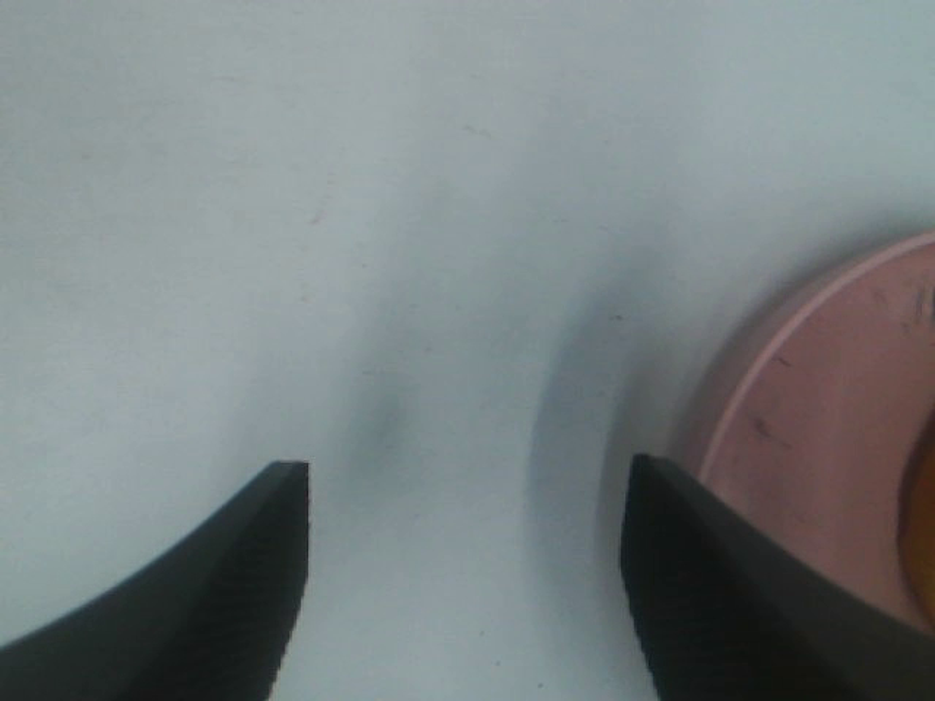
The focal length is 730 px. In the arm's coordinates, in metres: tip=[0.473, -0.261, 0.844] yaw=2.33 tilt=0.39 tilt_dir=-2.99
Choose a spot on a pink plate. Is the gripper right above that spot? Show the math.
Pink plate: pixel (834, 424)
Spot straight below the gripper: (385, 415)
Gap right in the image: about 0.142 m
Gap up in the image: about -0.005 m
Image right, in the arm's axes = (cos(yaw), sin(yaw)) = (cos(2.33), sin(2.33)) = (-0.688, 0.725)
Image up, in the arm's axes = (-sin(yaw), cos(yaw)) = (-0.725, -0.688)
Move = gap right * image right + gap up * image up = 0.142 * (-0.688, 0.725) + (-0.005) * (-0.725, -0.688) = (-0.094, 0.106) m
Goal = tip + move = (0.473, -0.261) + (-0.094, 0.106) = (0.379, -0.155) m
Length of the move = sqrt((-0.094)^2 + 0.106^2) = 0.142 m
Lined up (within 0.02 m)? 0.142 >= 0.02, so no
